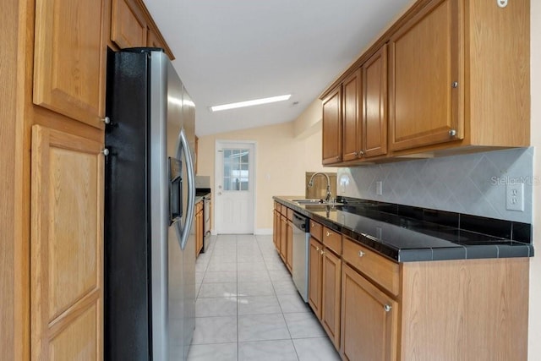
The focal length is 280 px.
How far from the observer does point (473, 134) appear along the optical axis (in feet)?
3.67

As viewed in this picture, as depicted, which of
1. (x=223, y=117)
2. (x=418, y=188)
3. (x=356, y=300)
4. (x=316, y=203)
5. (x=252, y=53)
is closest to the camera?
(x=356, y=300)

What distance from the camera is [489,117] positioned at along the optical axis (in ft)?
3.72

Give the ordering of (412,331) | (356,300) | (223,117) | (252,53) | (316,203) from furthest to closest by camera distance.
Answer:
1. (223,117)
2. (316,203)
3. (252,53)
4. (356,300)
5. (412,331)

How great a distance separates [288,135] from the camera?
232 inches

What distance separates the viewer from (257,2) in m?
1.62

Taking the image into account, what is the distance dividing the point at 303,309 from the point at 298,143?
4.01 m

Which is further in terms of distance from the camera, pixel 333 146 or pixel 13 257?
pixel 333 146

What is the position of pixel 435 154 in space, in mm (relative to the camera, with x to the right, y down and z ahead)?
(930, -147, 1562)

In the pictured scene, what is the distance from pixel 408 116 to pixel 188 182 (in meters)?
1.24

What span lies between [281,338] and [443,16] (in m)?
2.14

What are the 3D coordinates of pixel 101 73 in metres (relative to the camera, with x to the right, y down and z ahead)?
(-0.70, -0.44, 1.15)

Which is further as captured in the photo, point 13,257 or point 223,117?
point 223,117

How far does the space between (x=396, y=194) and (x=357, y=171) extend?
28.6 inches

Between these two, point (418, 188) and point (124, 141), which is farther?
point (418, 188)

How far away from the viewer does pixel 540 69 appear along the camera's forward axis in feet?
3.75

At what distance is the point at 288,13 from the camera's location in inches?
69.7

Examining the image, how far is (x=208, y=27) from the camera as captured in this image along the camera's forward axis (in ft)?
5.97

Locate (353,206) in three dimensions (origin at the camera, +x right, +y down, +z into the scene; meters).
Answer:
(0.83, 0.26, 2.78)

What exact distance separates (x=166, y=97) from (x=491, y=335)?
1.72 metres

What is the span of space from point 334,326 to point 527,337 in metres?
0.93

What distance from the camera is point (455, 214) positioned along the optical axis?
1.57m

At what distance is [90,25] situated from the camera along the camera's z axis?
106cm
